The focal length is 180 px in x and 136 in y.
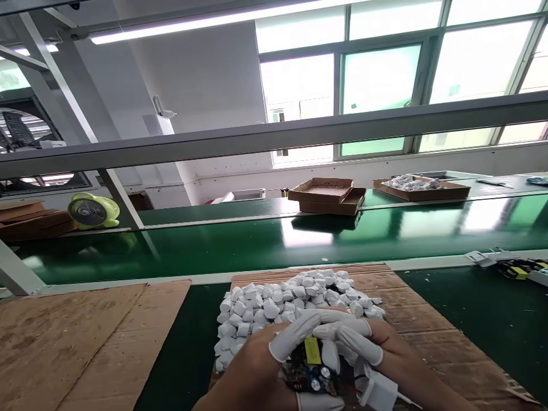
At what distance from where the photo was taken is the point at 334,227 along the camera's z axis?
883mm

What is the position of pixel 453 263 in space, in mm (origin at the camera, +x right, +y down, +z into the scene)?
(439, 188, 478)

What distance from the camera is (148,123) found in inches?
13.17

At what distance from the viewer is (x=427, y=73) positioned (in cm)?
182.4

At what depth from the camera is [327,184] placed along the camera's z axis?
1.144 m

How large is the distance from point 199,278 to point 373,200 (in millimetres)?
1053

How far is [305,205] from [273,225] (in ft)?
5.592

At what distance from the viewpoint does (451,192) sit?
2.986 ft

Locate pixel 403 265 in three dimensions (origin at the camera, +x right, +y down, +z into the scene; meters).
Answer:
(0.317, 0.194, 0.469)

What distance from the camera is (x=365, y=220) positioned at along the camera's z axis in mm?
2595

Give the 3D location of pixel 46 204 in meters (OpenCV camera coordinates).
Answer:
(-1.763, -0.016, 1.245)

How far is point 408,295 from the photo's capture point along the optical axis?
1.238ft

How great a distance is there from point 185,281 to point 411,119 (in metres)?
0.707

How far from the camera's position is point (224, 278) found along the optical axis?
17.78 inches

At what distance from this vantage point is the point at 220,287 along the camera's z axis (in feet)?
1.402
